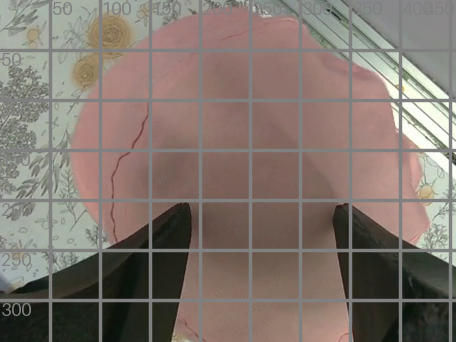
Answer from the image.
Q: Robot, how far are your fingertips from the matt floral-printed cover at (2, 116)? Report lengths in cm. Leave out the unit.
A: 36.5
